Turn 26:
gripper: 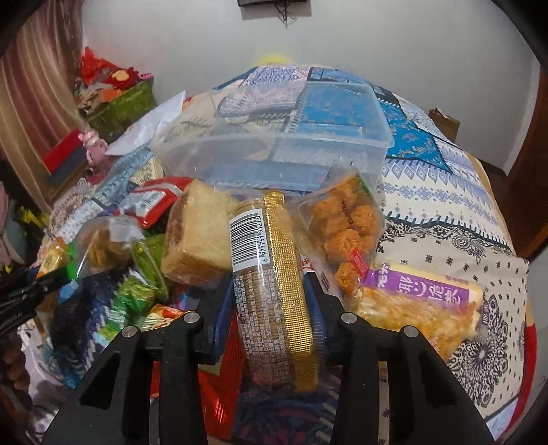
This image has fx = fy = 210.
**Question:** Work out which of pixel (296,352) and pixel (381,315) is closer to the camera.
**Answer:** pixel (296,352)

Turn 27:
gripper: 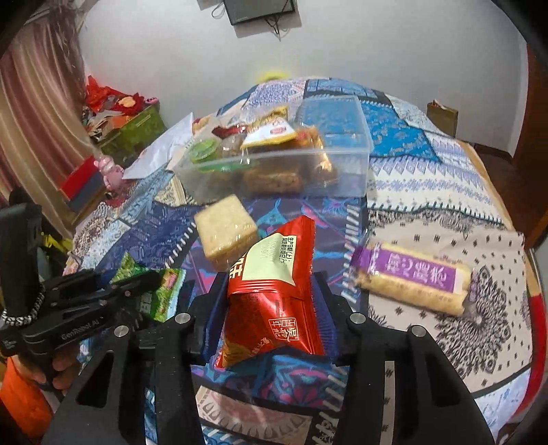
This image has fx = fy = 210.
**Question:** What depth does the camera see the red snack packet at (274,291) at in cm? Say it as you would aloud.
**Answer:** ten centimetres

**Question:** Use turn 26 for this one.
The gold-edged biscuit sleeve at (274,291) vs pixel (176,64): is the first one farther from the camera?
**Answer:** no

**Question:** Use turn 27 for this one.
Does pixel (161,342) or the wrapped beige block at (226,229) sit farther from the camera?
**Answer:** the wrapped beige block at (226,229)

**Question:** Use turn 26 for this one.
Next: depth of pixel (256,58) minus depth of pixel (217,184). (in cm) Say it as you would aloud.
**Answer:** seventy-nine centimetres

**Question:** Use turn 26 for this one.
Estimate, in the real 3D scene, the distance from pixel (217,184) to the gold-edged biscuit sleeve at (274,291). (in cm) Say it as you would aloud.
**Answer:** eighteen centimetres

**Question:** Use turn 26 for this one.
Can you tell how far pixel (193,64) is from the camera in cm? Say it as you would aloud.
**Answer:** one hundred ten centimetres

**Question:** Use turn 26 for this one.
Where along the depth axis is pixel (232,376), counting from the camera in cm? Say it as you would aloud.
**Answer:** nine centimetres

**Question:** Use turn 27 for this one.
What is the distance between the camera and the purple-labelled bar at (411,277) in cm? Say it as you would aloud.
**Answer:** thirteen centimetres

